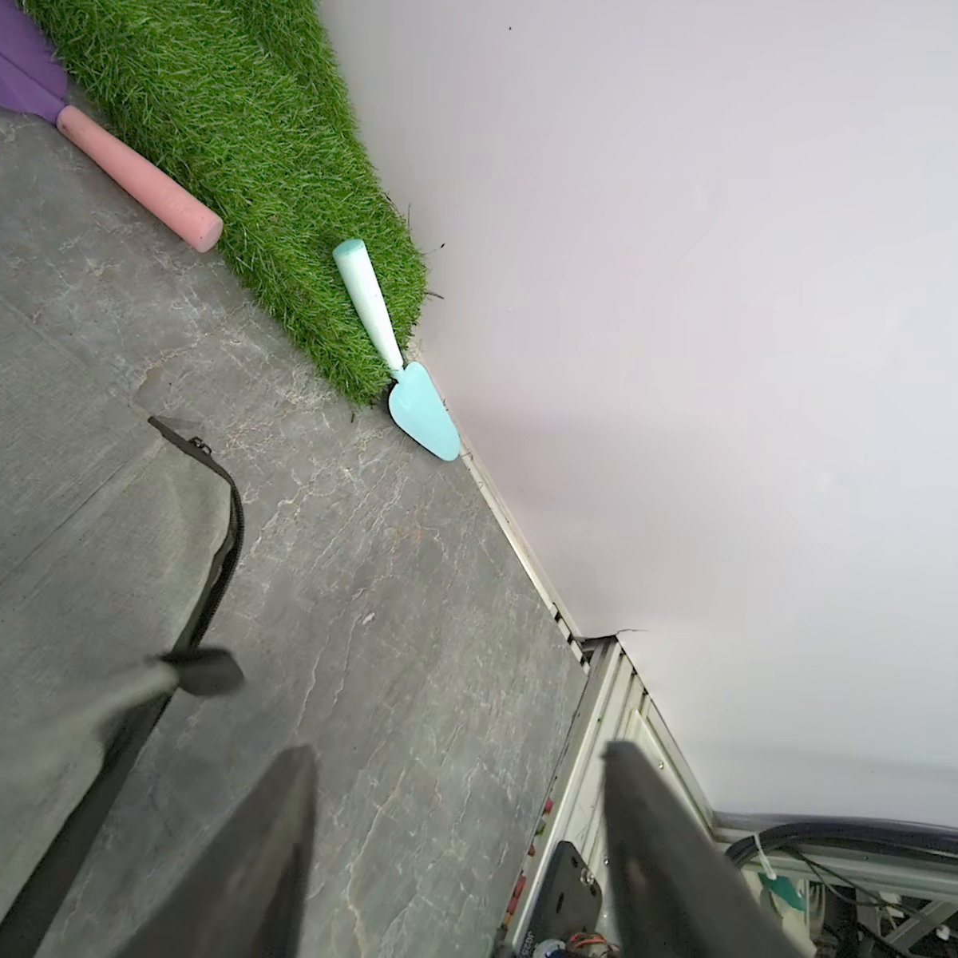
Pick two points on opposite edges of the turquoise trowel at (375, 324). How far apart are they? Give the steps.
Real size ~ 19.1 cm
Edge pixels: (337, 247), (442, 459)
Size in the image = sqrt((442 - 337)**2 + (459 - 247)**2) = 237 px
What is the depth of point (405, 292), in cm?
48.2
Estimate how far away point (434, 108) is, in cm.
46.4
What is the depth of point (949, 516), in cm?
43.0
